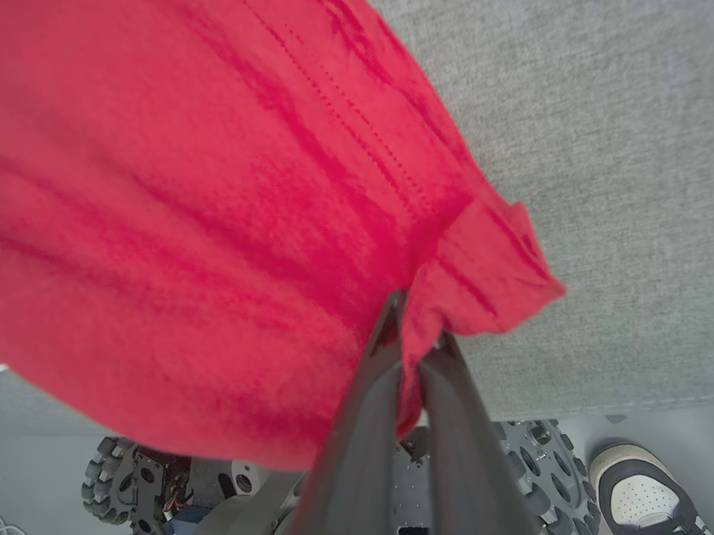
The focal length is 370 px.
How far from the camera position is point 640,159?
3.63 inches

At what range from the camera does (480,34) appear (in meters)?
0.10

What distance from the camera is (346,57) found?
101 millimetres

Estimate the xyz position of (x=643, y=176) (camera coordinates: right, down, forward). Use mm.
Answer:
(80, -26, 93)

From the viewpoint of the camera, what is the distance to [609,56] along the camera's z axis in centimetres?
8.6

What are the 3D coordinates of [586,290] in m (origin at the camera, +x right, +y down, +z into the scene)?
(0.073, 0.008, 0.108)

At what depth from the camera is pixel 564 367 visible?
0.394 feet

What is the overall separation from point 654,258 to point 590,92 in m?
0.05

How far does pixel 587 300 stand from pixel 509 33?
0.08 meters

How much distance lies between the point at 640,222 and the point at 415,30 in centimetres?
8.5

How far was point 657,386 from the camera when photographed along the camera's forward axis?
0.11 meters

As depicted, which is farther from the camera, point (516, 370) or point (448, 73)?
point (516, 370)

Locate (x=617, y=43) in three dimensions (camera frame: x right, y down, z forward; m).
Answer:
(0.067, -0.058, 0.085)

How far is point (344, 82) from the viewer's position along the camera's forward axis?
0.332 feet

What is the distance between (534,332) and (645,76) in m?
0.08

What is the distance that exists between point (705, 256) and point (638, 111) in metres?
0.05

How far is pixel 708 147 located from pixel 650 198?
1.8cm

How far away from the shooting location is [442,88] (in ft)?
0.34

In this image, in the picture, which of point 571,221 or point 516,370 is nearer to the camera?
point 571,221

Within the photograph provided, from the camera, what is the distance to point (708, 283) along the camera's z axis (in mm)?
97

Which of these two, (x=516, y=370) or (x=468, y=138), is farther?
(x=516, y=370)
